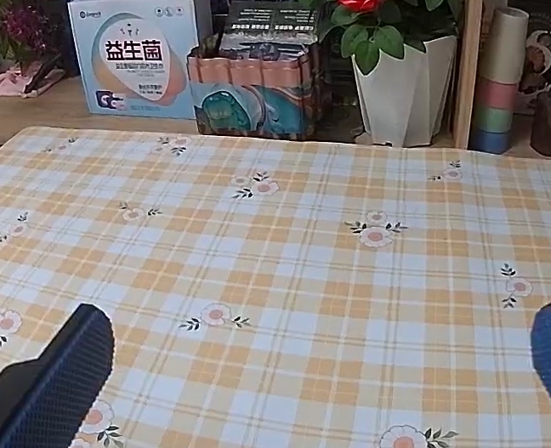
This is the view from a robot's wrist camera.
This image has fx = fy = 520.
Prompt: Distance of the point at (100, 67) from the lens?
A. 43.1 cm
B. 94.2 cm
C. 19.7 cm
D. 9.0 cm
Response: B.

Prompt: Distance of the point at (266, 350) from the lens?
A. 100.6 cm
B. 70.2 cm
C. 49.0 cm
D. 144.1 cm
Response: C.

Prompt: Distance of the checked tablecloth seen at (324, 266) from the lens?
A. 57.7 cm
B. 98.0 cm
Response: A.

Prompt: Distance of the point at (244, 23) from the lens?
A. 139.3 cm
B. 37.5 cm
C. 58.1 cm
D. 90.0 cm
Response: D.

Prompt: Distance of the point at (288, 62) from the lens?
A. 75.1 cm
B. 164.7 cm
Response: A.

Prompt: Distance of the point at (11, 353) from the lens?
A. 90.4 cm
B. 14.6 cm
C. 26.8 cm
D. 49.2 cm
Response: D.

